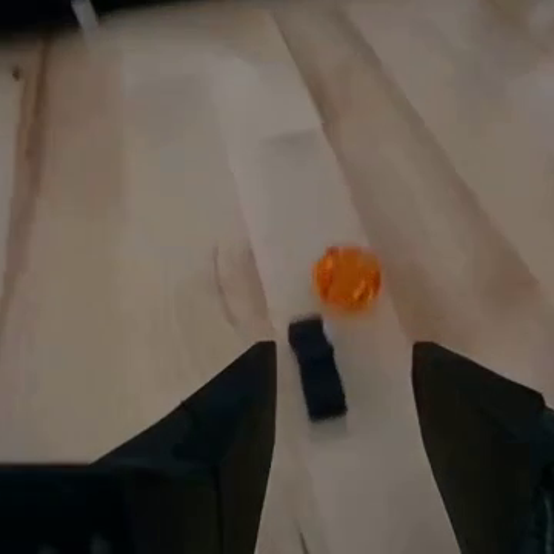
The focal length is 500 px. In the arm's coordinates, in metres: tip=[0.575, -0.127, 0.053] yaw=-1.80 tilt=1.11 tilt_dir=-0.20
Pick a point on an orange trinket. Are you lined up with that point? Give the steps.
Orange trinket: at (345, 277)
Where the gripper would land if lowered vertically: (358, 455)
Gap right in the picture ≈ 0.000 m
Gap up in the picture ≈ 0.058 m
Picture right, in the arm's axes = (cos(yaw), sin(yaw)) = (cos(-1.80), sin(-1.80)) = (-0.227, -0.974)
Picture up, in the arm's axes = (-sin(yaw), cos(yaw)) = (0.974, -0.227)
Move = gap right × picture right + gap up × picture up = 0.000 × (-0.227, -0.974) + 0.058 × (0.974, -0.227) = (0.056, -0.013) m
New position = tip + move = (0.575, -0.127) + (0.056, -0.013) = (0.631, -0.140) m
Length of the move = √(0.056² + (-0.013)²) = 0.057 m
Lined up (within 0.02 m)? 0.057 ≥ 0.02, so no
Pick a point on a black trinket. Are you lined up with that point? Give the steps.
Black trinket: at (316, 370)
Where the gripper would land if lowered vertically: (358, 455)
Gap right in the picture ≈ -0.011 m
Gap up in the picture ≈ 0.023 m
Picture right, in the arm's axes = (cos(yaw), sin(yaw)) = (cos(-1.80), sin(-1.80)) = (-0.227, -0.974)
Picture up, in the arm's axes = (-sin(yaw), cos(yaw)) = (0.974, -0.227)
Move = gap right × picture right + gap up × picture up = -0.011 × (-0.227, -0.974) + 0.023 × (0.974, -0.227) = (0.025, 0.005) m
New position = tip + move = (0.575, -0.127) + (0.025, 0.005) = (0.600, -0.122) m
Length of the move = √(0.025² + 0.005²) = 0.025 m
Lined up (within 0.02 m)? 0.025 ≥ 0.02, so no
